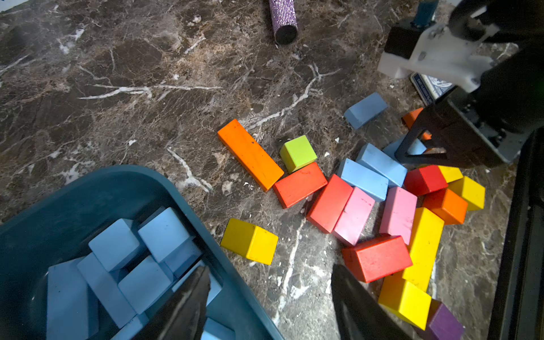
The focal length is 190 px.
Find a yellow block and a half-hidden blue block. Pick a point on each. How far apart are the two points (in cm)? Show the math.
Yellow block: pixel (246, 238), depth ≈ 18.7 cm
Half-hidden blue block: pixel (359, 176), depth ≈ 23.9 cm
Offset across the image ≈ 14.7 cm
Depth offset = 23.9 - 18.7 = 5.2 cm
Distance = √(offset across the image² + depth offset²) = √(14.7² + 5.2²) = 15.6 cm
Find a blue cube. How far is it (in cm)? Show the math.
Pixel: (369, 108)
Edges: (348, 122), (381, 98)
Apparent size = √((381 - 348)² + (122 - 98)²) = 41 px
Real size ≈ 6.3 cm
Depth = focal length × real size / apparent size = 190 × 6.3 / 41 = 29.2 cm
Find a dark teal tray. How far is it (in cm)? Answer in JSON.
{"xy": [46, 236], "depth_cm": 15.3}
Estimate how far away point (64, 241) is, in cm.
17.0
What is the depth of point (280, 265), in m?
0.207
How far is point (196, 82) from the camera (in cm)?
26.4
